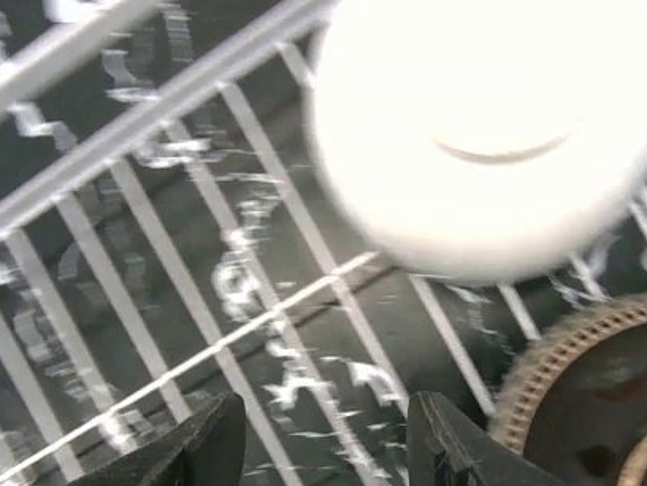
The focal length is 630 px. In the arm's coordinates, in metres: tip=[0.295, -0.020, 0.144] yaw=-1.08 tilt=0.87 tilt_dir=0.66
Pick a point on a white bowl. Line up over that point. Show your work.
White bowl: at (487, 100)
Where the gripper would land: (390, 364)
Gap right in the picture ≈ 0.037 m
Gap up in the picture ≈ 0.074 m
Picture right, in the arm's axes = (cos(yaw), sin(yaw)) = (cos(-1.08), sin(-1.08)) = (0.471, -0.882)
Picture up, in the arm's axes = (-sin(yaw), cos(yaw)) = (0.882, 0.471)
Move = gap right × picture right + gap up × picture up = 0.037 × (0.471, -0.882) + 0.074 × (0.882, 0.471) = (0.083, 0.002) m
New position = tip + move = (0.295, -0.020) + (0.083, 0.002) = (0.378, -0.018) m
Length of the move = √(0.083² + 0.002²) = 0.083 m
Lined up to begin with (within 0.02 m)? 0.083 ≥ 0.02, so no
